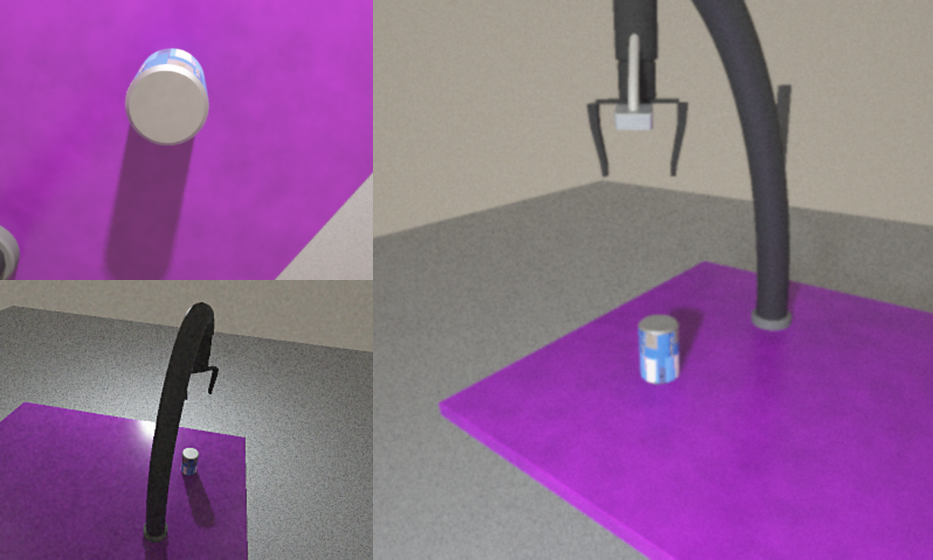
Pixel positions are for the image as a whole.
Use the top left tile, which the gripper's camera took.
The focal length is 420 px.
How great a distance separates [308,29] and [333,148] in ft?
0.477

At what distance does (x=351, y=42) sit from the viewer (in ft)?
1.486

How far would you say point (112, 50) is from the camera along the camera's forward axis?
0.458m

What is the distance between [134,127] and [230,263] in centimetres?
27.1

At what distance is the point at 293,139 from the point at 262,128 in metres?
0.040

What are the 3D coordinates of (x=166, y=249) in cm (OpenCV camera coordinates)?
(-2.6, 14.3, 54.5)

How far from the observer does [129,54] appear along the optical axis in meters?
0.459

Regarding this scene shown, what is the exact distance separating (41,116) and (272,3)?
288 millimetres

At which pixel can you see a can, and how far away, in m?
(168, 98), 0.363 m

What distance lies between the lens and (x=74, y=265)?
55.4 centimetres

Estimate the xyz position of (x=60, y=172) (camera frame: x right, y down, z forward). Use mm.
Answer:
(-152, 39, 508)

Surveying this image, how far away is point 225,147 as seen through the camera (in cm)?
49.6

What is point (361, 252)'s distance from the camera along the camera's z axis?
156.1cm

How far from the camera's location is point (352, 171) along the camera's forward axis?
0.506 metres

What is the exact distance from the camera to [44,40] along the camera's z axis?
455 mm
